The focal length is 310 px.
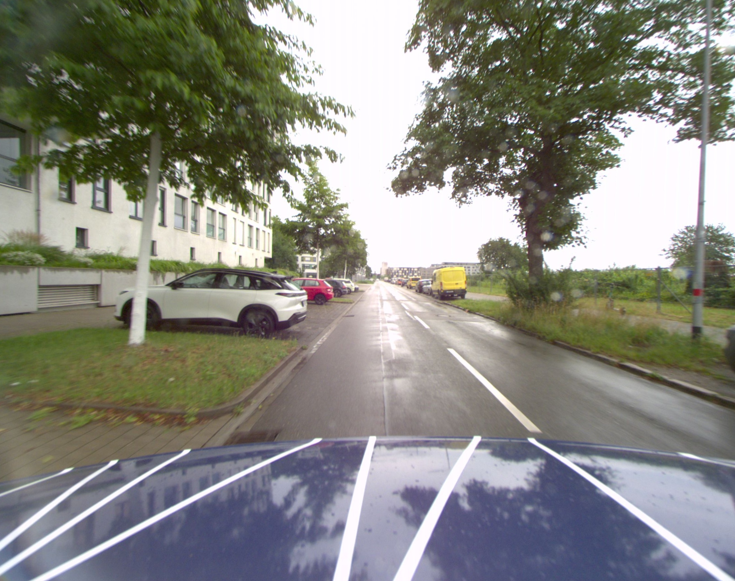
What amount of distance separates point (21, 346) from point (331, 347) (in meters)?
5.73

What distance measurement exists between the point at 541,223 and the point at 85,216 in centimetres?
1875

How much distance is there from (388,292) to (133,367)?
24.4 m

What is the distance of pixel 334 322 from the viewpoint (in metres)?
11.9

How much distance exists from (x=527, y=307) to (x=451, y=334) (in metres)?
3.88

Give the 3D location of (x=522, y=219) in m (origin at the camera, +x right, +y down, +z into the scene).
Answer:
(6.09, -2.76, 11.92)

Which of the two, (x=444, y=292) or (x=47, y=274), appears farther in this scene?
(x=444, y=292)

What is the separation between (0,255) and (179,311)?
6721 millimetres

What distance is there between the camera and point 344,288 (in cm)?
2519

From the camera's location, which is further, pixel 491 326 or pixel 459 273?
pixel 459 273

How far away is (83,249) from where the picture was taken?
13916mm

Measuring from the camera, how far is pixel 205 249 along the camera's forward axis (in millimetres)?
23260

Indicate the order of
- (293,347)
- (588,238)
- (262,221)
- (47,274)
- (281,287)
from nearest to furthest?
(293,347)
(281,287)
(47,274)
(588,238)
(262,221)

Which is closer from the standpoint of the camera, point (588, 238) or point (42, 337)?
point (42, 337)

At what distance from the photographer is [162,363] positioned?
16.9 ft

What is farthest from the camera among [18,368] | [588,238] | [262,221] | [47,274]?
[262,221]

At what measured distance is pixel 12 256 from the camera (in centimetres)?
902

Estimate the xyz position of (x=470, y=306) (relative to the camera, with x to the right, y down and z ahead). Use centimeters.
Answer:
(519, 81, 1540)

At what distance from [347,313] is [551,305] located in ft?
28.6

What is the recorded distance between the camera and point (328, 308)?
54.9 feet

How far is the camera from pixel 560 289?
408 inches

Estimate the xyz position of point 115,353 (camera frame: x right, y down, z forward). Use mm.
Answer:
(-4313, 1078, 5446)

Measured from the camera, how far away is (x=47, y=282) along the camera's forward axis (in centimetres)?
947
